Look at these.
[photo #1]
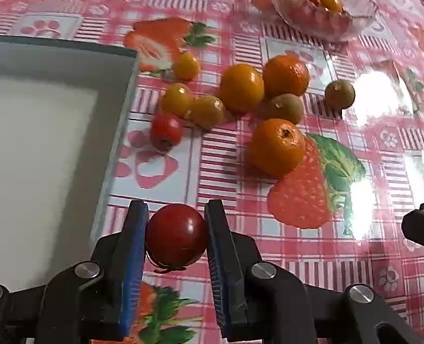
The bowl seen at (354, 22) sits 11 inches from the camera.
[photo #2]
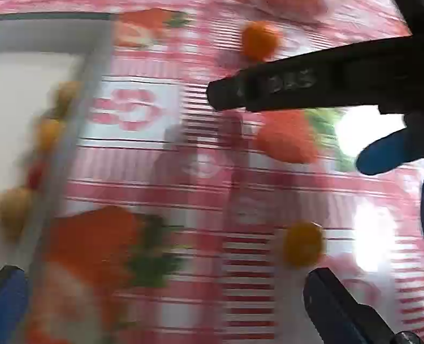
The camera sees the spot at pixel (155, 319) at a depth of 5 inches.
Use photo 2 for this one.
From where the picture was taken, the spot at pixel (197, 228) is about 7 inches away.
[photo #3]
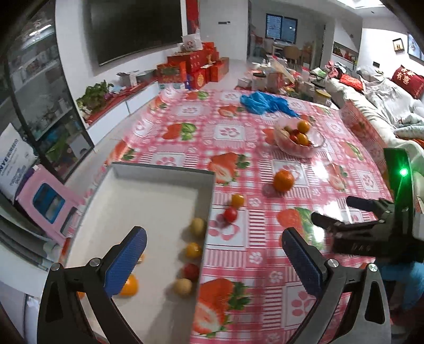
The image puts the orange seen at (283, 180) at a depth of 10 inches.
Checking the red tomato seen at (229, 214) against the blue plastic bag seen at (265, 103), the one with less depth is the red tomato.
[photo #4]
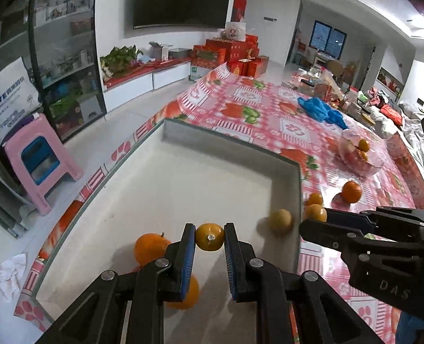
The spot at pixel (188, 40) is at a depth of 75 inches.
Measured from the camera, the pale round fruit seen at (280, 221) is 7 inches away.
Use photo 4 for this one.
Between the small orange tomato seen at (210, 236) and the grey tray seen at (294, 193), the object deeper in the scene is the grey tray.
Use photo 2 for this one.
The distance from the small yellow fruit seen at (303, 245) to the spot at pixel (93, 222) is 4 inches.
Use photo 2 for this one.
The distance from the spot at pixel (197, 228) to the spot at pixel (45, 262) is 3 inches.
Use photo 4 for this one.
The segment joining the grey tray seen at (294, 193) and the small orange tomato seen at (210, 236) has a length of 6 inches.
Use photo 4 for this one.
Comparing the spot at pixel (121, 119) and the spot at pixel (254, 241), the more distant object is the spot at pixel (121, 119).
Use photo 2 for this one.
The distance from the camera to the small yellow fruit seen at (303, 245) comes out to 6 inches.
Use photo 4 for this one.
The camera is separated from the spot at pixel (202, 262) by 6 inches.
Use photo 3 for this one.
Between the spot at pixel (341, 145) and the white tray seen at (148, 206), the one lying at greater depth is the spot at pixel (341, 145).
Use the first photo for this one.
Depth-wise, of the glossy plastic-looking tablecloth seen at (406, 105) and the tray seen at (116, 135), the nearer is the tray.
